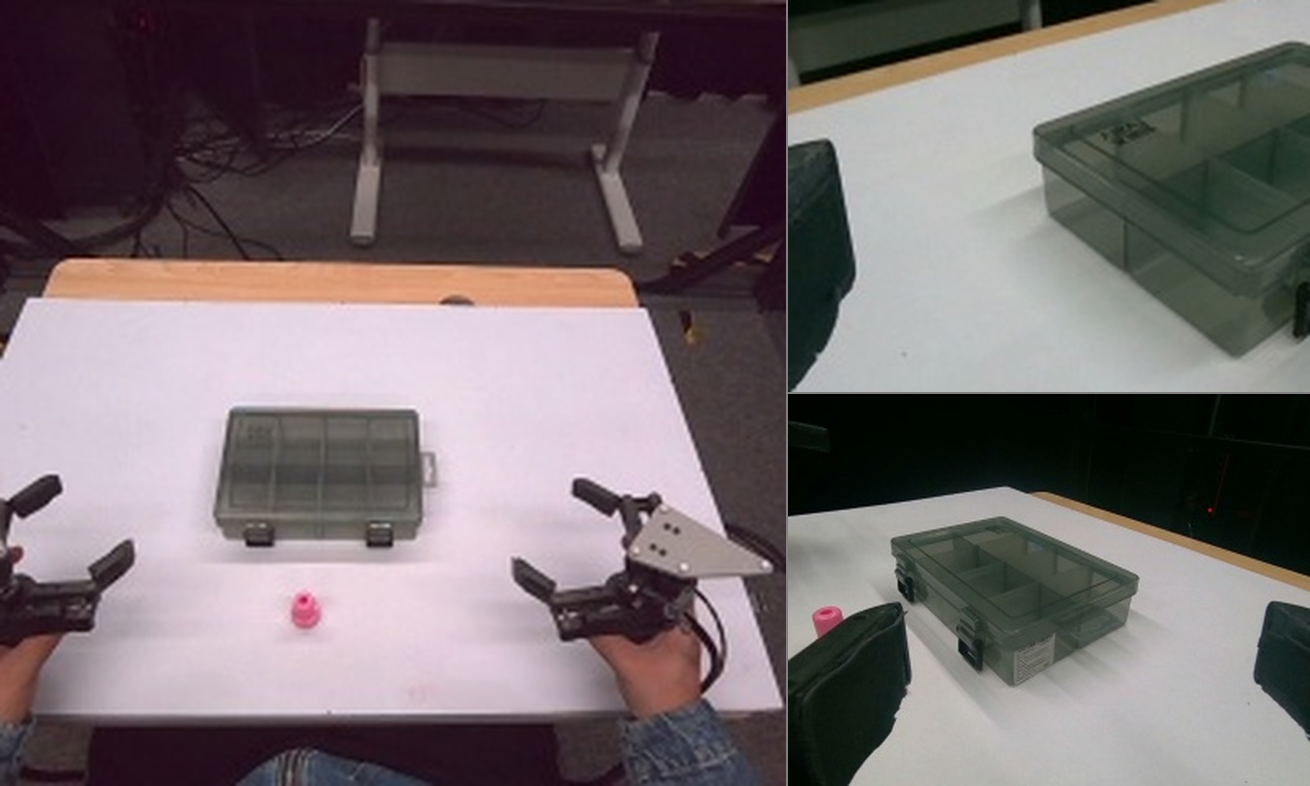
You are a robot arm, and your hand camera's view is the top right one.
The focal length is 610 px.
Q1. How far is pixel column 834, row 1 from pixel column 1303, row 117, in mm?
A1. 1486

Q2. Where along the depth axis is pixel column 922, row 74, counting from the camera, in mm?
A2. 537

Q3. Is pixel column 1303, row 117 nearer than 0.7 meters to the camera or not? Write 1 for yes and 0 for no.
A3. 1

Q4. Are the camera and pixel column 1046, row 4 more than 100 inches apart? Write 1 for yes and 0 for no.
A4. 0

